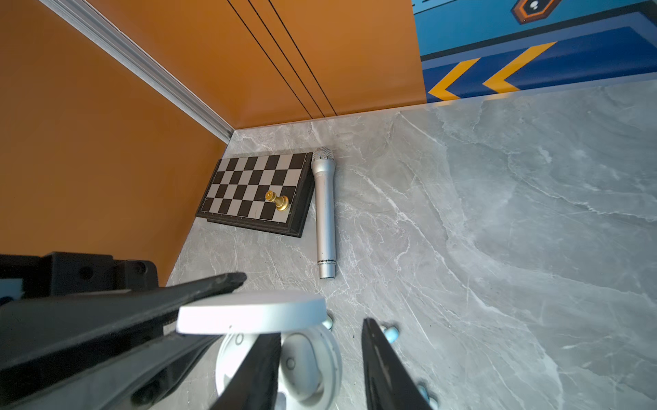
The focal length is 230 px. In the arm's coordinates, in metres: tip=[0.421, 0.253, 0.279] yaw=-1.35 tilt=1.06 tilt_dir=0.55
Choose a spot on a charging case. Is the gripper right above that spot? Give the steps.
Charging case: at (309, 362)
Spot straight below the gripper: (318, 329)
Offset right in the picture ≈ -0.001 m
Offset up in the picture ≈ -0.010 m
Picture right, in the arm's axes = (cos(yaw), sin(yaw)) = (cos(-1.35), sin(-1.35)) = (0.219, -0.976)
Picture up, in the arm's axes = (-sin(yaw), cos(yaw)) = (0.976, 0.219)
Move = offset right · picture right + offset up · picture up = -0.001 · (0.219, -0.976) + (-0.010) · (0.976, 0.219) = (-0.010, -0.001) m
Target = tip + move = (0.421, 0.253) + (-0.010, -0.001) = (0.411, 0.252) m
Length of the move = √((-0.010)² + (-0.001)²) = 0.010 m
Lined up (within 0.02 m)? 0.010 < 0.02, so yes
